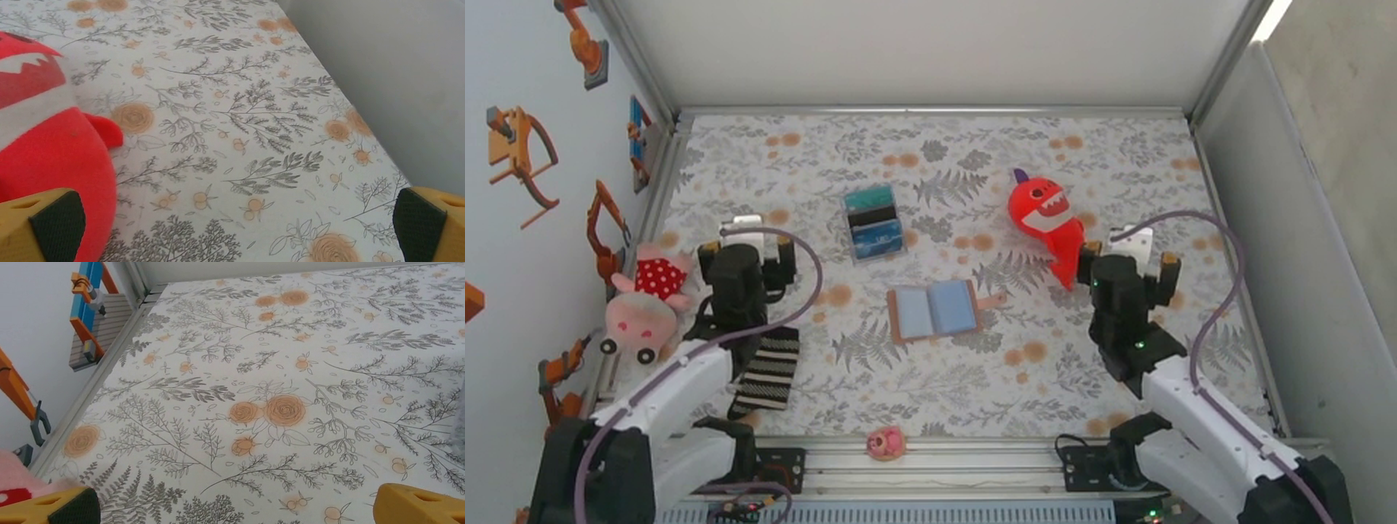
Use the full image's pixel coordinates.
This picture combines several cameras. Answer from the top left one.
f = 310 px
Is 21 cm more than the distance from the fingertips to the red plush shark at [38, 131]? yes
